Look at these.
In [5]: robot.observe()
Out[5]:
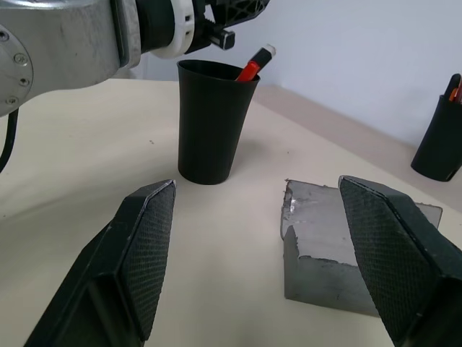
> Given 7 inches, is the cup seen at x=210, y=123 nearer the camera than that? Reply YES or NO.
NO.
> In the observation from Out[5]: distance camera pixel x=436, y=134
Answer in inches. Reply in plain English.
Close to 16.6 inches.
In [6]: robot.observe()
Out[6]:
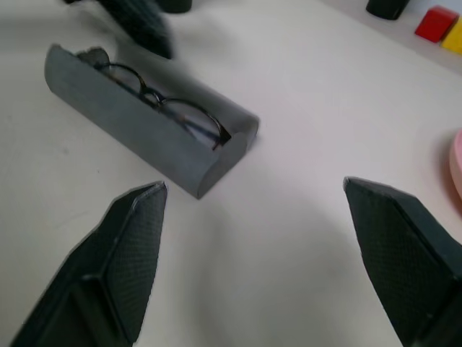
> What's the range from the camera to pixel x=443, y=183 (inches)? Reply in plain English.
Roughly 8.6 inches from the viewpoint.
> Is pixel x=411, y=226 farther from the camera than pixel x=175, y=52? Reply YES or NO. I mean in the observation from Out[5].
NO.
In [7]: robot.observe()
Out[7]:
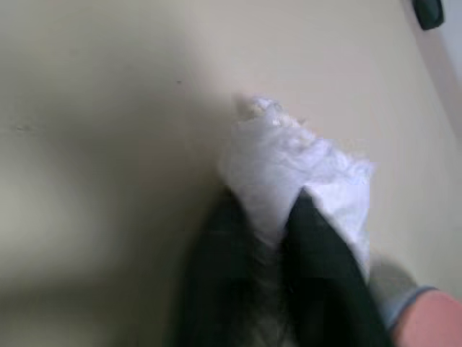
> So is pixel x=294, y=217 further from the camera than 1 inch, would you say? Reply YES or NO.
YES.
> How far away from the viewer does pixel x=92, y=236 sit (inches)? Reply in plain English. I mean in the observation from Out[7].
It's roughly 3.0 inches from the lens.
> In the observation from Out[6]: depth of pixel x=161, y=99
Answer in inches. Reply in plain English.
Depth: 9.0 inches.
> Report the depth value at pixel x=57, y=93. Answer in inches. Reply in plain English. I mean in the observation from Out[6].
8.3 inches.
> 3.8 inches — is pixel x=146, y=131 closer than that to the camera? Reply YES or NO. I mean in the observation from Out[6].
NO.
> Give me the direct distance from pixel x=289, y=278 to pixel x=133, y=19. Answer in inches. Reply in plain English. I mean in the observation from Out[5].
Best guess: 7.6 inches.
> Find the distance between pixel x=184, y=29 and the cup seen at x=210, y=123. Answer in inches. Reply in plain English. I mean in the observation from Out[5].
Around 3.7 inches.
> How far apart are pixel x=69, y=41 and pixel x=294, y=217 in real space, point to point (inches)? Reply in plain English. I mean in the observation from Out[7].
My estimate is 3.1 inches.
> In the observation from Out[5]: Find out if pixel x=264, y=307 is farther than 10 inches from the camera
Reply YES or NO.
NO.
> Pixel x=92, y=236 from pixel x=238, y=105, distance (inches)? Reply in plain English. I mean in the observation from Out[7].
Approximately 3.0 inches.
